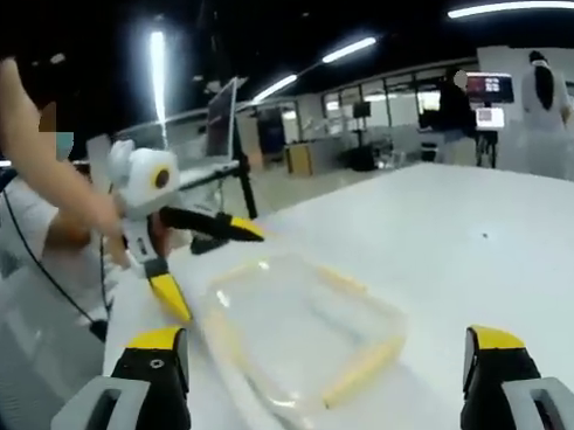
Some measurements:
> So how far away from us is the surface at (518, 237) in this picture? Measure in centimetres. Roughly is fine. Just the number.
28
> Please determine how far apart the surface at (168, 118) and the surface at (518, 237) are. Measure in centimetres. Roughly is fine. Just the number.
576
> From the camera's point of view, is the surface at (392, 92) more than 590 centimetres away? Write 1 for yes and 0 for no.
0
> the surface at (443, 289) vs the surface at (168, 118), which is further away
surface at (168, 118)
> Camera-to-surface at (370, 290) range? Measure in centimetres. Roughly is fine. Just the number.
29
> Tell me if the surface at (312, 71) is nearer to the camera than 200 centimetres. Write 1 for yes and 0 for no.
0
> How much distance separates the camera from the surface at (272, 298)? Measure in centimetres. Roughly is fine. Just the number.
32
> What's the length of the vector from the surface at (392, 92) to the surface at (272, 298)? Measure in centimetres. Roughly is fine. Just the number.
513
